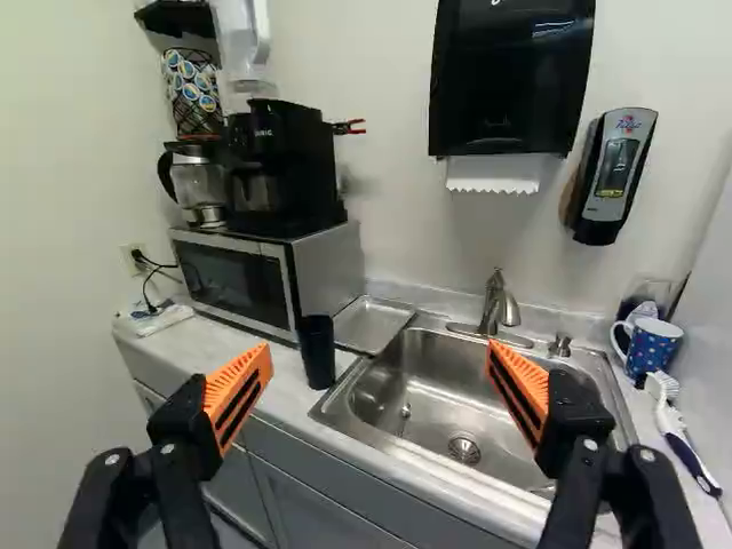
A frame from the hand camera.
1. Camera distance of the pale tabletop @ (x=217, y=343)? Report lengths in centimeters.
77.9 centimeters
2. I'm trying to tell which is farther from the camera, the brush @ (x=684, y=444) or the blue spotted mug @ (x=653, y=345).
the blue spotted mug
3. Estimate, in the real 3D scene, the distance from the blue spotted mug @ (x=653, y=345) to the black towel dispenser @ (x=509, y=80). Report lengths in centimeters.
62.2 centimeters
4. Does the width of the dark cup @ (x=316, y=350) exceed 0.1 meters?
no
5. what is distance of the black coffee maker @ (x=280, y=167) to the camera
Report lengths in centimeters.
69.0 centimeters
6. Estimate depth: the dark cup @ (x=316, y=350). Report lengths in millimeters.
574 millimeters
